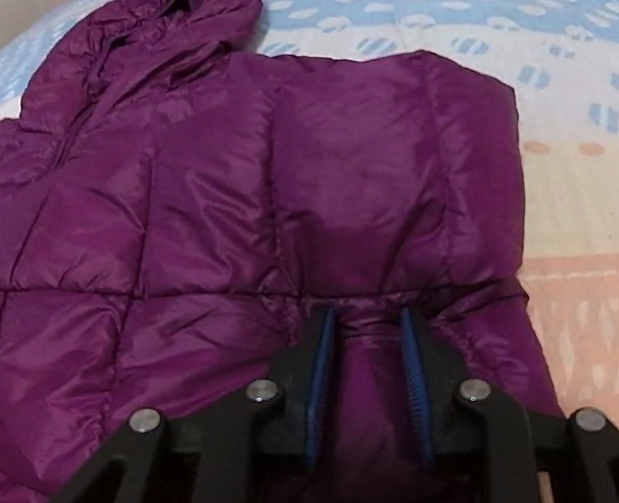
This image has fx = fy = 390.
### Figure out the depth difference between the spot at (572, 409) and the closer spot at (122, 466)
From the camera, the spot at (572, 409) is more distant than the spot at (122, 466) by 3.4 centimeters.

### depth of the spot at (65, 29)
The spot at (65, 29) is at a depth of 55.0 centimeters.

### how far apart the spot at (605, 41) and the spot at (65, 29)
The spot at (605, 41) and the spot at (65, 29) sit about 84.6 centimeters from each other.

